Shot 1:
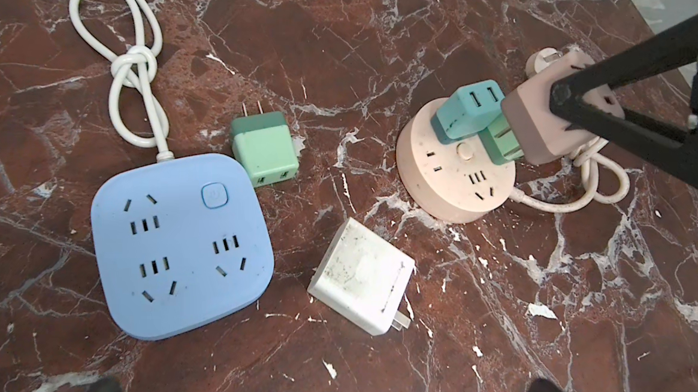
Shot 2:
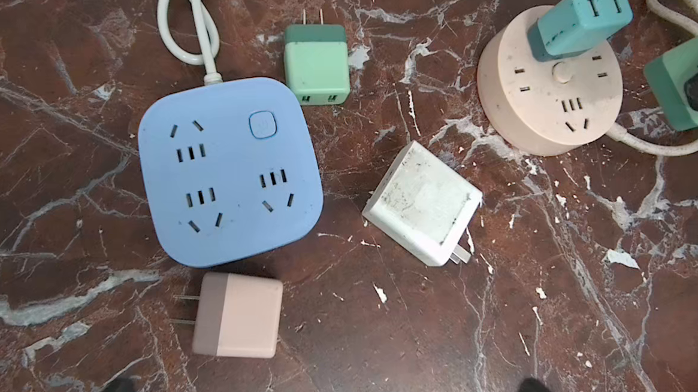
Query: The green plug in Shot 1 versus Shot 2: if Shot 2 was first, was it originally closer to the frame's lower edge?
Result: No
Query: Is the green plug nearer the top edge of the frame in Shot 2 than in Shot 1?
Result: Yes
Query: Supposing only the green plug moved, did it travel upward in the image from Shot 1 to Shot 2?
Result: Yes
